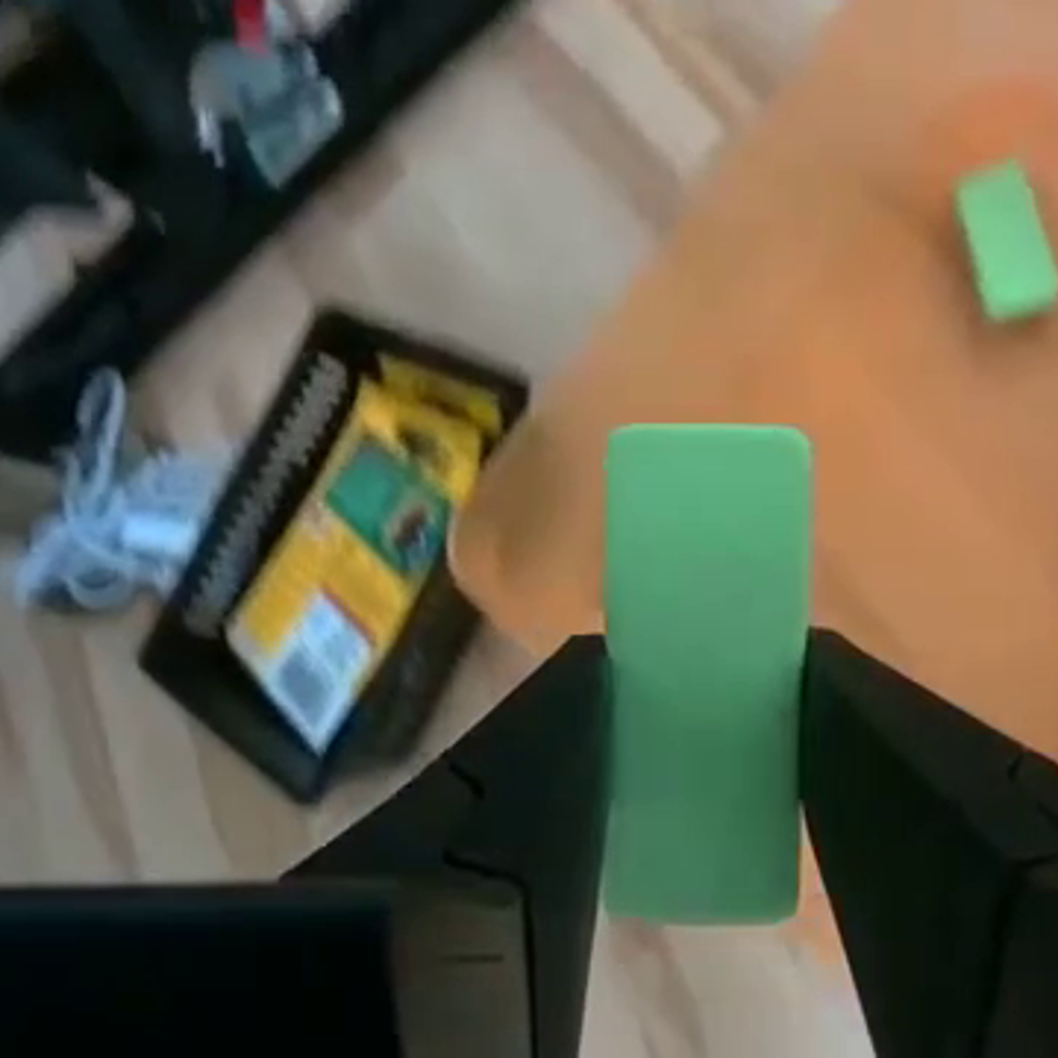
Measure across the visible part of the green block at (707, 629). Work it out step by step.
Real size ≈ 5.3 cm
Edge pixels: (703, 924), (710, 425)
Size in the image = √((710 - 703)² + (924 - 425)²) = 499 px
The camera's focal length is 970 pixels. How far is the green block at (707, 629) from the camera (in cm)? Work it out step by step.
Distance from the camera = focal length · real size / size in the image = 970 · 5.3 / 499 = 10.3 cm
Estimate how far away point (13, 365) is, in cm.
48.5
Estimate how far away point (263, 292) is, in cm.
47.2
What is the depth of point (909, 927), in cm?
7.9
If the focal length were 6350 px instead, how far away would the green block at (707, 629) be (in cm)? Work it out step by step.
Distance from the camera = focal length · real size / size in the image = 6350 · 5.3 / 499 = 67.4 cm
